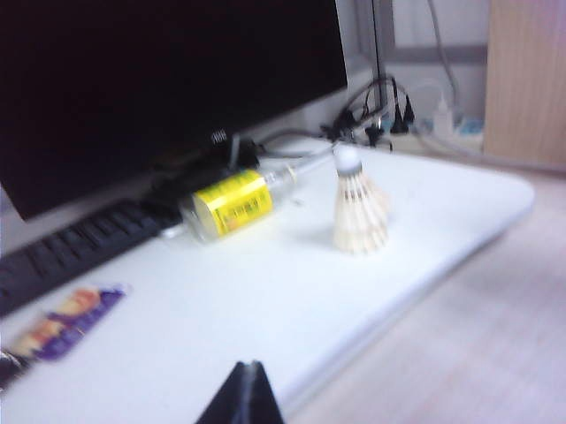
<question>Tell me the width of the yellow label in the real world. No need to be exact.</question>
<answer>From the image, the width of the yellow label is estimated at 8 cm.</answer>
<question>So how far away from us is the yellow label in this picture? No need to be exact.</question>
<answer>Along the camera's viewing axis, the yellow label is 50 cm out.</answer>
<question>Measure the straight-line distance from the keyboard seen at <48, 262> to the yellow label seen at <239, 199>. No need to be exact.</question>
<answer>The real-world distance between the keyboard seen at <48, 262> and the yellow label seen at <239, 199> is approximately 24 cm.</answer>
